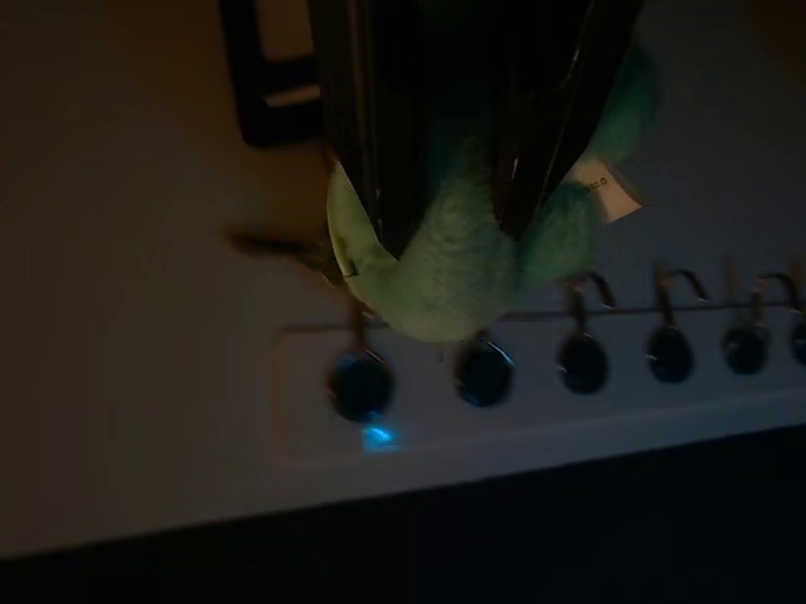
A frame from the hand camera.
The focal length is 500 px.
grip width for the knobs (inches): 0.8
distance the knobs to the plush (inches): 3.2
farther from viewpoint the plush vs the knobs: knobs
